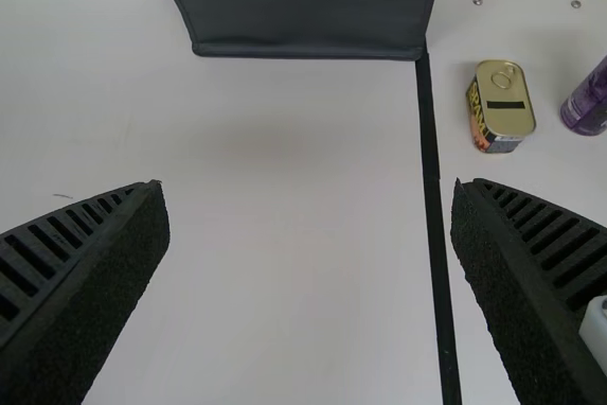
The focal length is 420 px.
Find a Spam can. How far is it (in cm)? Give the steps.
Pixel: (498, 97)
Edge pixels: (494, 60), (507, 152)
Apparent span = √((507 − 494)² + (152 − 60)²) = 93 px
Actual span ≈ 10.9 cm
Distance from the camera = focal length × actual span ÷ apparent span = 420 × 10.9 ÷ 93 = 49.2 cm
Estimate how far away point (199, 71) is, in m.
0.54
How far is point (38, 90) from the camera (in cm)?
52.2
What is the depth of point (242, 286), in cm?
42.3
